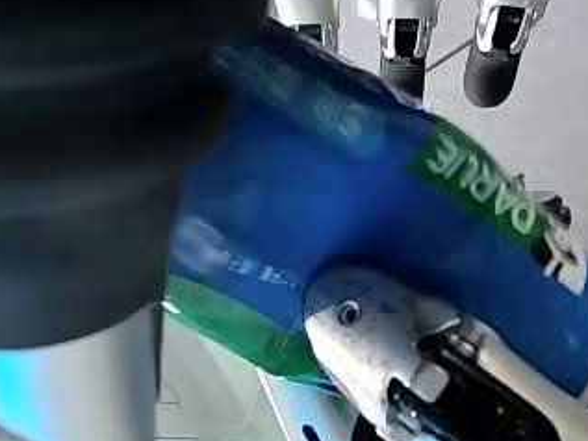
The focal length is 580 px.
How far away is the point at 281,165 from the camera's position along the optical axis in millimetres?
131

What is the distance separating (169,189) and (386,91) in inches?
3.30

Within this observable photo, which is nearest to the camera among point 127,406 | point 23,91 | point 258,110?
point 23,91

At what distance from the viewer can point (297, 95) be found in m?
0.134

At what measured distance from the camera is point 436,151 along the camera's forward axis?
13.9 cm

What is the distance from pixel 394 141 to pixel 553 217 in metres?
0.054

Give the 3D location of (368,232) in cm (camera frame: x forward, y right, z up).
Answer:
(13.4, 1.7, -0.3)

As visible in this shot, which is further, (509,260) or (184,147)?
(509,260)

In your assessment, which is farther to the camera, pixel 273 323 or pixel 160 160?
pixel 273 323

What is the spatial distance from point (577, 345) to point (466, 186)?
0.049 m

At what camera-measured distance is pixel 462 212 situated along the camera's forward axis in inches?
5.44

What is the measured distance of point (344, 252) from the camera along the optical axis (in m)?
0.133

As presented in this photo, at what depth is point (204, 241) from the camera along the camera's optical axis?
129mm

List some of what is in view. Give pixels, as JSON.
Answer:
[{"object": "tube", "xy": [342, 206]}]

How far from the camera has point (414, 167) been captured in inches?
5.41

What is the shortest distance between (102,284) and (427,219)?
0.084 meters

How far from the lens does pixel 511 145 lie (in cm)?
94.1

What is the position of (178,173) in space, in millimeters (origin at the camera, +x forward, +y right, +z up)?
(72, -14, 6)
